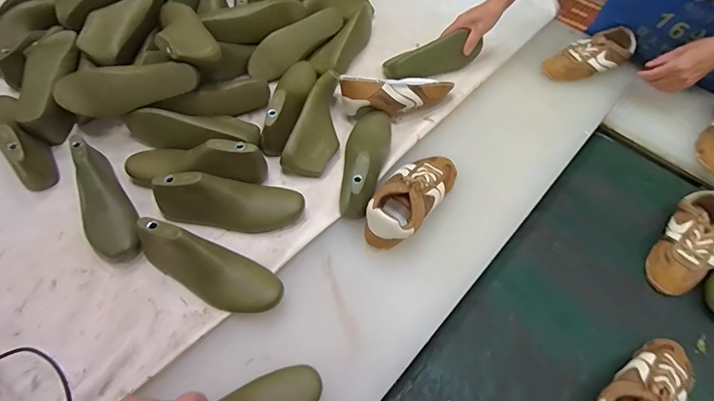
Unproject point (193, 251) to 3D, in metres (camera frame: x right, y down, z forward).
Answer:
(-0.225, 0.070, 0.578)

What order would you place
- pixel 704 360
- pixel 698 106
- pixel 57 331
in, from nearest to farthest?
1. pixel 57 331
2. pixel 704 360
3. pixel 698 106

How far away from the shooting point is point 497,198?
2.476 ft

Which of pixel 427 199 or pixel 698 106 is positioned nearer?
pixel 427 199

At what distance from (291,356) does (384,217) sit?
238 millimetres

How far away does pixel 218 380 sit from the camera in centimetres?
55.3

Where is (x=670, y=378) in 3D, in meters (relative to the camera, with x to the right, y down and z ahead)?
(0.436, 0.249, 0.586)

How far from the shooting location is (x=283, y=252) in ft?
2.177

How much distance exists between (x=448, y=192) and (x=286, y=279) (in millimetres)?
321

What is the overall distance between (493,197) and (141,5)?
74.6 cm

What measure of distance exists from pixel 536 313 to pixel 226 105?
65.9cm

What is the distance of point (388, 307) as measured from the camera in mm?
637

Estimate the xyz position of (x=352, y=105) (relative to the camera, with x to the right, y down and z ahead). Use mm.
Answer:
(-8, -180, 792)

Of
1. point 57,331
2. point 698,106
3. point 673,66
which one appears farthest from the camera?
point 698,106

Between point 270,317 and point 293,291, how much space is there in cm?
4.9

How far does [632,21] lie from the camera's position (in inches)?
36.25

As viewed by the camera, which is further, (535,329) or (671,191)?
(671,191)

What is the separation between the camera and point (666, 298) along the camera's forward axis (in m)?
0.711

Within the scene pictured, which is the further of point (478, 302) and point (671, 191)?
point (671, 191)

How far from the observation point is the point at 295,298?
2.064 feet

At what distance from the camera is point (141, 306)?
60.8 centimetres

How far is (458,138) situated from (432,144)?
0.191 ft

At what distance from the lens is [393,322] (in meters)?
0.624
